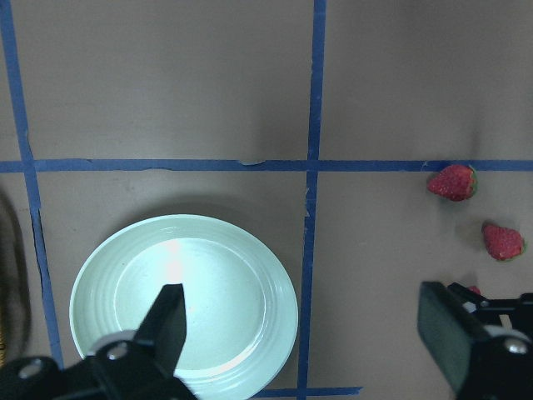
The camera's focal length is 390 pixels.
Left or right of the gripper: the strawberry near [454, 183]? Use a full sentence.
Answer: Aligning the TCP with the strawberry near [454, 183] requires a shift to the right.
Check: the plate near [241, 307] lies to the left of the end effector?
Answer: yes
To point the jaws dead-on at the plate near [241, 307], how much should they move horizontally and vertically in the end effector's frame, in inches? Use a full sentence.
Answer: In the gripper's frame, pointing the fingers straight at the plate near [241, 307] calls for a shift of 1.8 inches left and 4.0 inches down.
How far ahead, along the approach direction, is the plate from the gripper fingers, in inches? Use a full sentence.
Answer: Moving straight along its axis, the tool tip reaches the level of the plate after 7.3 inches.
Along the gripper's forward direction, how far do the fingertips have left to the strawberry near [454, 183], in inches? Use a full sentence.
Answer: The remaining forward travel before the fingers are even with the strawberry near [454, 183] is 6.9 inches.
